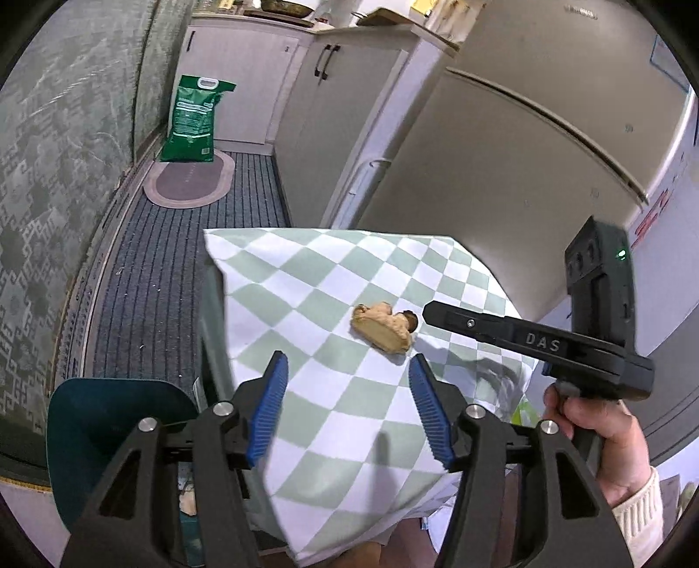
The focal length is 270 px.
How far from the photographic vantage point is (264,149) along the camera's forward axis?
4.097 ft

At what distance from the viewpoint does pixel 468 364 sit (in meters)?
0.201

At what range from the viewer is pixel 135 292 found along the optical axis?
55.4 centimetres

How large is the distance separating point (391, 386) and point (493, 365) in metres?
0.111

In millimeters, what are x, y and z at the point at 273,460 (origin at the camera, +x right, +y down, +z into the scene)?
(-35, 81, 105)

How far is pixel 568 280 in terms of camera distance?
0.566ft

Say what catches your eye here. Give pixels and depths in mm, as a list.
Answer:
- oval mat [190, 178]: 930 mm
- fridge [524, 153]: 255 mm
- green bag [194, 120]: 883 mm

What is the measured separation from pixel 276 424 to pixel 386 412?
0.067m

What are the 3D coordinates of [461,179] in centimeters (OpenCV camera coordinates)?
(17.5, -16.7, 35.6)

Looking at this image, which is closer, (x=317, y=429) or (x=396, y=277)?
(x=317, y=429)

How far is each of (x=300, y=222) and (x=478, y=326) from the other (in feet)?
2.402

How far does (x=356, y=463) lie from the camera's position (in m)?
0.119

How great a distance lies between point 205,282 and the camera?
0.218 meters

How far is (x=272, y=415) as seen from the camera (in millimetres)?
92

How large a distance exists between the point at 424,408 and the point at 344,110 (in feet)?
2.209

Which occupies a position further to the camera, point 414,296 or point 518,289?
point 518,289

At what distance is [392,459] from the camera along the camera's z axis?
0.414 feet
